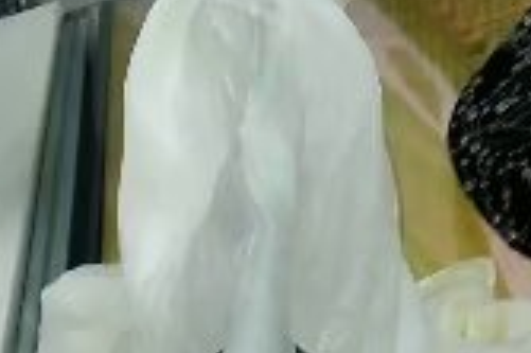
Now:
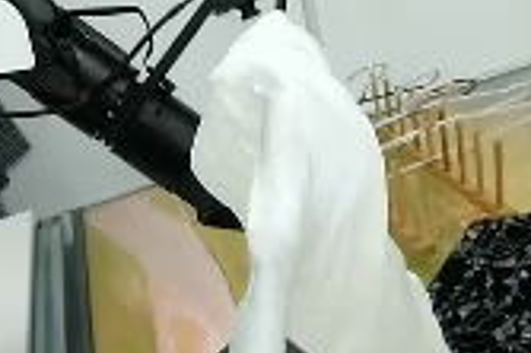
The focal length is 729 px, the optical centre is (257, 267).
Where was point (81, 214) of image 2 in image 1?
[111, 5]
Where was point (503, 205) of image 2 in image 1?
out of view
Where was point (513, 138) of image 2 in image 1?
out of view
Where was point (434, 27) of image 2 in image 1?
out of view
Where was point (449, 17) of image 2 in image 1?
out of view
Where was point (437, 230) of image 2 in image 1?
[491, 24]
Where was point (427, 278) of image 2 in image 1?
[470, 73]
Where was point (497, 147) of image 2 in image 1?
out of view
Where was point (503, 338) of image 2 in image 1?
out of view
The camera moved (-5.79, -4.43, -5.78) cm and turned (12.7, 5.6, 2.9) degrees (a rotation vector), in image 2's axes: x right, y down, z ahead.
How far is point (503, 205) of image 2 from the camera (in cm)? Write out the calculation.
Same point in image 1: out of view, so can't triangulate
Estimated depth ≈ 89.4 cm
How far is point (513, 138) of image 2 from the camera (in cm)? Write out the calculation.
Same point in image 1: out of view, so can't triangulate
Estimated depth ≈ 104.2 cm
